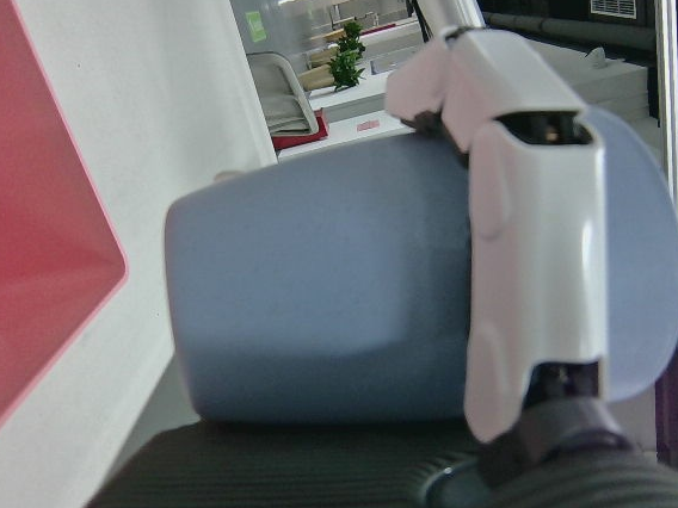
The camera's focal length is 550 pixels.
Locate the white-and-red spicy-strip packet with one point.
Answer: I can't find the white-and-red spicy-strip packet in this picture.
Estimate how far from the lens the spot at 71,285 is. (in centimeters)
Answer: 37.6 centimetres.
What distance is the cup at 331,310 from the camera at? (in centimeters)
Answer: 11.7 centimetres.
